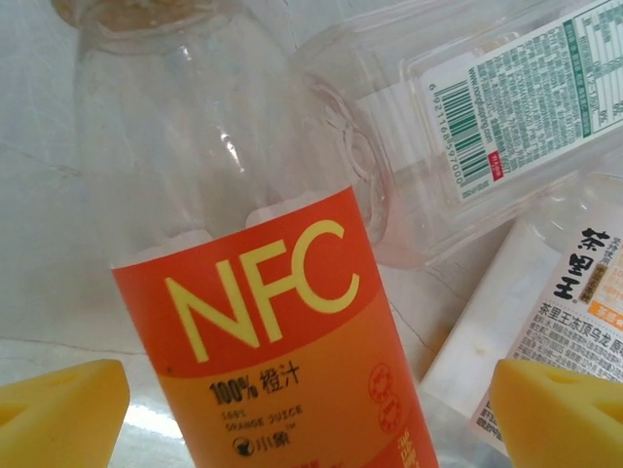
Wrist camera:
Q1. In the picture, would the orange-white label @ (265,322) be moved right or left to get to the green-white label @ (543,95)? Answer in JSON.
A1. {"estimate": "right"}

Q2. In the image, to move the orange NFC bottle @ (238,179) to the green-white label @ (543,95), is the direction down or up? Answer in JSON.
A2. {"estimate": "up"}

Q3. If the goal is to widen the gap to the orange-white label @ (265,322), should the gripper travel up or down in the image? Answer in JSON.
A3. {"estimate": "down"}

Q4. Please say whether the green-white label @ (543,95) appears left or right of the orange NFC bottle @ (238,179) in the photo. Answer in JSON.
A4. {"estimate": "right"}

